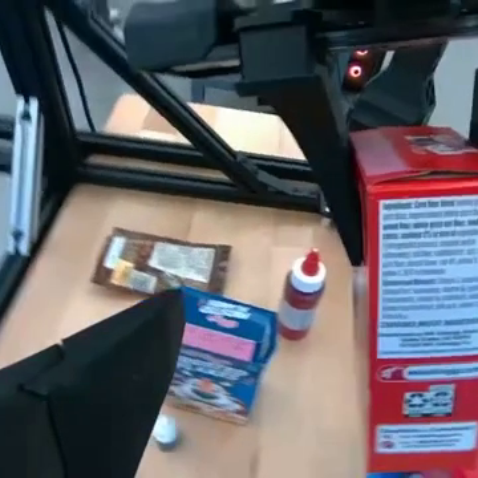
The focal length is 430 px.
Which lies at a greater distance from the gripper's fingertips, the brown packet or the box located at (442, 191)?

brown packet

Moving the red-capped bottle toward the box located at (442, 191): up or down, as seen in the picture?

up

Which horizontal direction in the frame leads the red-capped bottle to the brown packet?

left

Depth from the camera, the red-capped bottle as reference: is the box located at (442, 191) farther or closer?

closer

